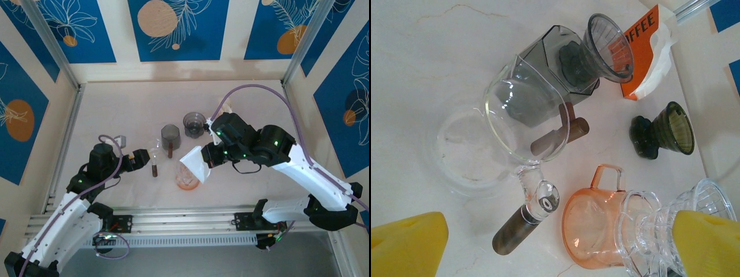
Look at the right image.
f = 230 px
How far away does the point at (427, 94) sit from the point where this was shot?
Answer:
Roughly 0.232 meters
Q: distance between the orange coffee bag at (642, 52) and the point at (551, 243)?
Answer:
Roughly 0.375 meters
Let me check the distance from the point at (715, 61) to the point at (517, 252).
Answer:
Roughly 0.813 meters
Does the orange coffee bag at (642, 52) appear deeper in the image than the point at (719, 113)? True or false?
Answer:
False
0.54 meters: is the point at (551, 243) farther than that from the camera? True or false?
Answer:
False
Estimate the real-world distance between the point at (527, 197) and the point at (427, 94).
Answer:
Roughly 0.156 meters
